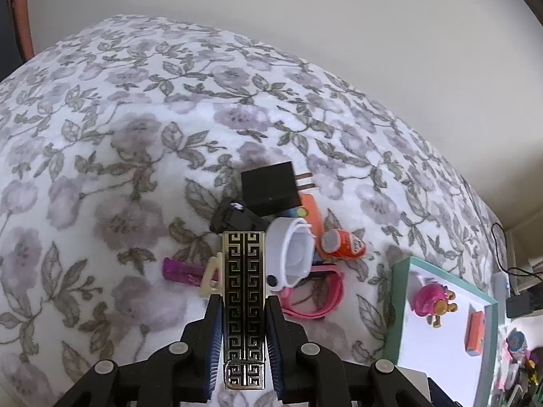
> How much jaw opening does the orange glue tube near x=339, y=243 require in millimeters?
~26mm
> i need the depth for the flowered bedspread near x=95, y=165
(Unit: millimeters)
~228mm
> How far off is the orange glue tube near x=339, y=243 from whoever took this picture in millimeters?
~199mm
